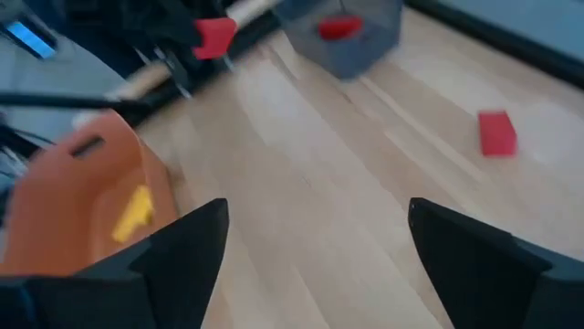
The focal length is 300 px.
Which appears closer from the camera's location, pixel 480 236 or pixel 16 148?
pixel 480 236

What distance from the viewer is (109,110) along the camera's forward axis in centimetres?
55.4

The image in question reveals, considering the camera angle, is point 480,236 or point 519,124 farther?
point 519,124

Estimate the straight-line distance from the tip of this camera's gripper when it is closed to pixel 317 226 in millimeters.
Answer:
250

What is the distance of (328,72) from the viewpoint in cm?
48.2

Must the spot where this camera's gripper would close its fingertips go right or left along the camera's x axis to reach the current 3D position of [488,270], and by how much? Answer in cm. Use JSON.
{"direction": "right", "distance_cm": 3.7}

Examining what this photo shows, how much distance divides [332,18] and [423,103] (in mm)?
265

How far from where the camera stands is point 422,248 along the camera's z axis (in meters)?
0.096

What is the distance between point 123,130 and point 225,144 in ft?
0.516

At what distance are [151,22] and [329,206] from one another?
0.274 m

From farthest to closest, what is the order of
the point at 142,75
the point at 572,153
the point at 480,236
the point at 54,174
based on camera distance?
the point at 142,75 > the point at 54,174 > the point at 572,153 > the point at 480,236

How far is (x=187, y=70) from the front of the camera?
589mm

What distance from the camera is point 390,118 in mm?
396

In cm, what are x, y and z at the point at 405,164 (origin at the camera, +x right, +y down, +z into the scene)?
(13.9, 0.2, 35.4)

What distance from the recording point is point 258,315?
0.319 m

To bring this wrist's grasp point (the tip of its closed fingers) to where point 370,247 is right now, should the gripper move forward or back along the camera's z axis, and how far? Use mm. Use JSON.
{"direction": "forward", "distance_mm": 208}

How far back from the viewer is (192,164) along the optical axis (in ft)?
1.583

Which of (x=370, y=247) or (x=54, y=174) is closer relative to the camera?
(x=370, y=247)

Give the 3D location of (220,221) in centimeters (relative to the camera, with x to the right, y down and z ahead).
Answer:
(-2.3, 2.0, 9.8)

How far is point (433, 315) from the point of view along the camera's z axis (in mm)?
265

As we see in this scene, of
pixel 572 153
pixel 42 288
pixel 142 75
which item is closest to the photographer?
pixel 42 288

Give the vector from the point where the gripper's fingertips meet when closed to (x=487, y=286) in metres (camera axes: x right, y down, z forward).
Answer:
(0.037, 0.011, -0.040)

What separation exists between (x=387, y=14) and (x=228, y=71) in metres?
0.316

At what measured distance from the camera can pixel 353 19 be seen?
19.21 inches

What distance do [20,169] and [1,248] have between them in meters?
0.225

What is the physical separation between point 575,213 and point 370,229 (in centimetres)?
18.5

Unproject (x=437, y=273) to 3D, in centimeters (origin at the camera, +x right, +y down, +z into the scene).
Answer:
(4.5, 3.4, 8.9)
